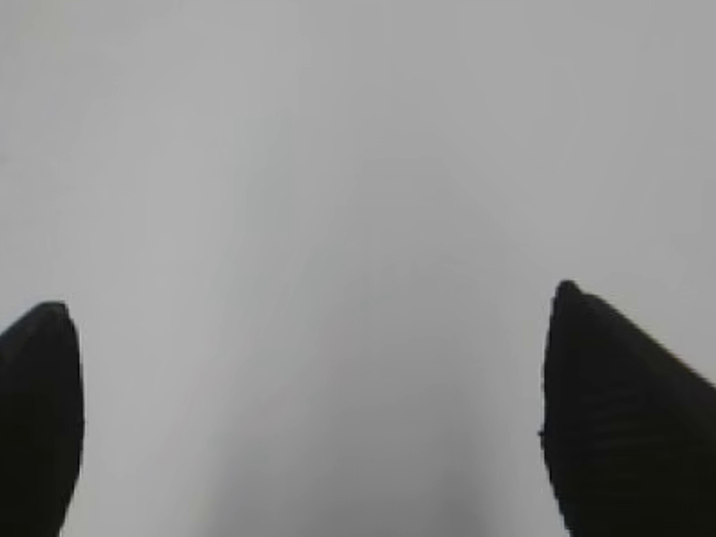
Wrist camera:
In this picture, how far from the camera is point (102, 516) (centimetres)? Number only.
32.4
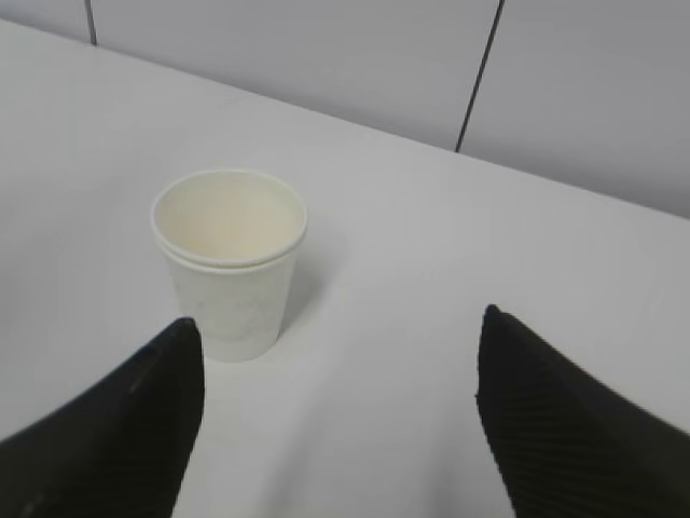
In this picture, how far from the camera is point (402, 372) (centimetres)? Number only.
29.9
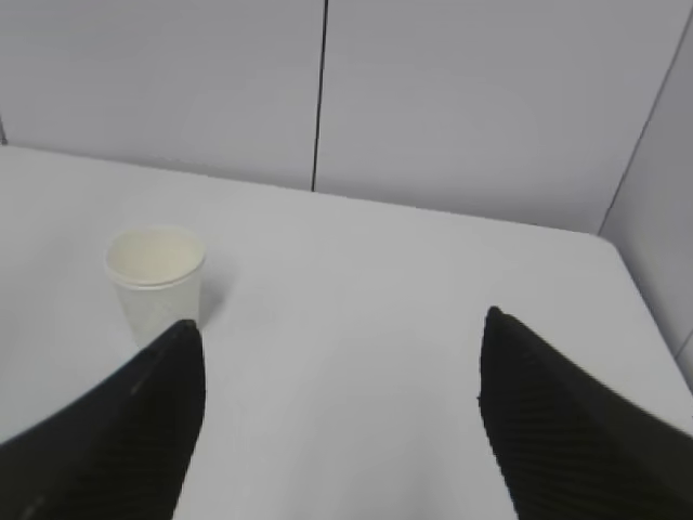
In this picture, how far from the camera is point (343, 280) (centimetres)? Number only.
54.3
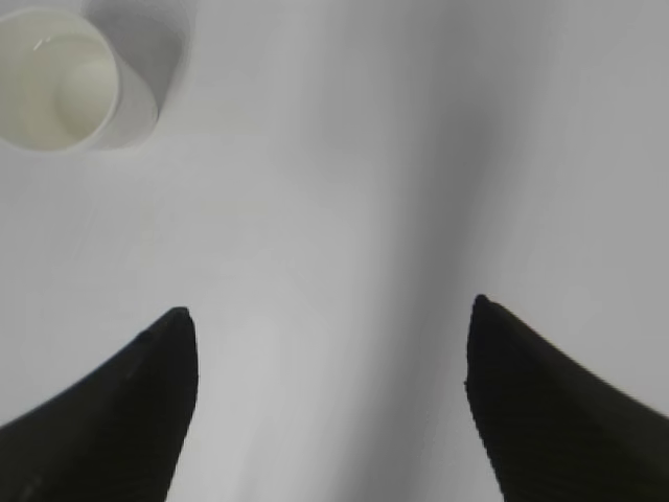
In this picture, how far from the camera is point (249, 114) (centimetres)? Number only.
34.4
